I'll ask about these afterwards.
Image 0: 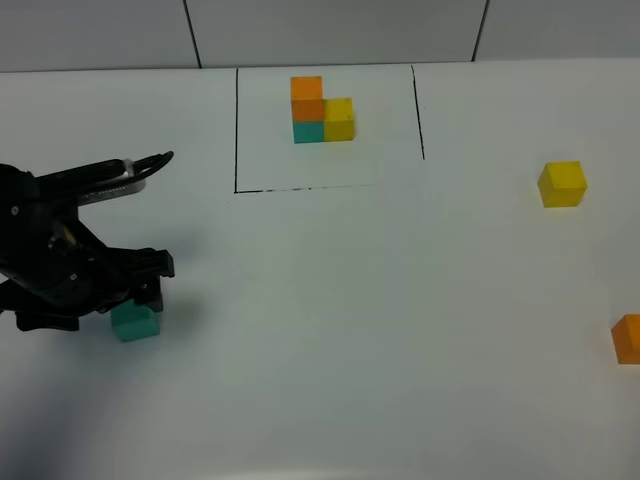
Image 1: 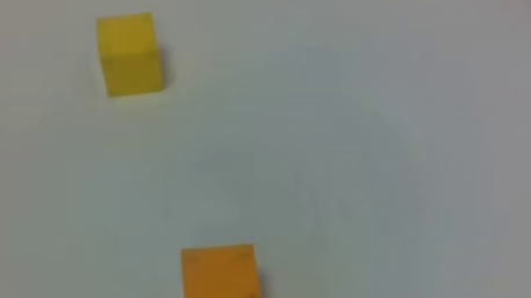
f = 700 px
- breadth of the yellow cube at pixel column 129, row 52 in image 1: 1.5 in
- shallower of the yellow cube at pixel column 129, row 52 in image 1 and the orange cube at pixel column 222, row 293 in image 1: the orange cube
